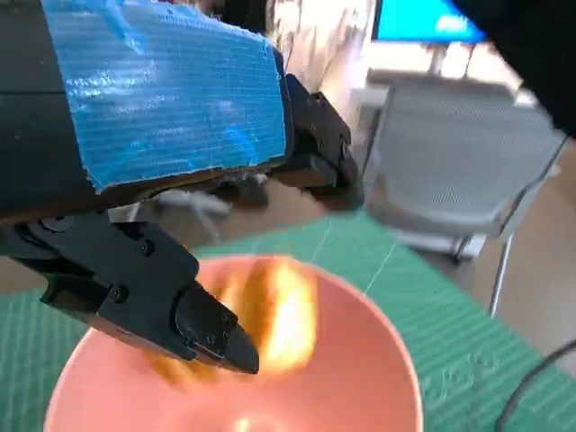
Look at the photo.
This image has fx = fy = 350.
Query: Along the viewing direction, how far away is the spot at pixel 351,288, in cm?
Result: 24.7 centimetres
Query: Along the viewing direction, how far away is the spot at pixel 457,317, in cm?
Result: 36.2 centimetres
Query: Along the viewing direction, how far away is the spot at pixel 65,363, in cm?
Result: 29.5 centimetres
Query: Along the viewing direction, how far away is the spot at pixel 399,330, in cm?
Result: 34.4 centimetres
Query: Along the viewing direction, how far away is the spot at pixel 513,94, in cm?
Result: 84.0 centimetres
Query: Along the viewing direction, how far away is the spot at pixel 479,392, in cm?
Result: 29.2 centimetres
